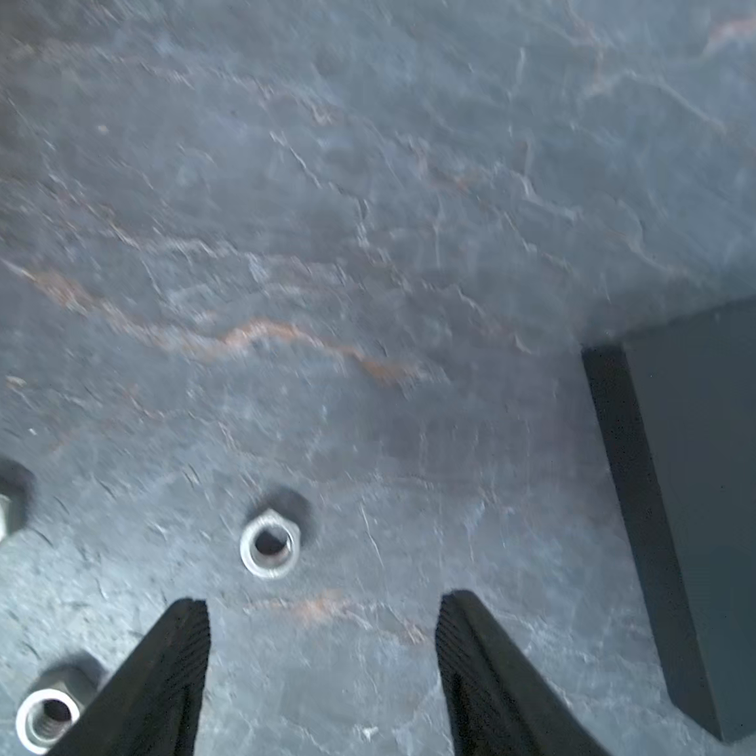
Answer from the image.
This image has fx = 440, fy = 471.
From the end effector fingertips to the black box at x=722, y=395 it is 7.6 in.
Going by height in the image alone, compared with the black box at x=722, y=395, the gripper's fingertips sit lower.
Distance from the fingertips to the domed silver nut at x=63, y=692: 5.6 in.
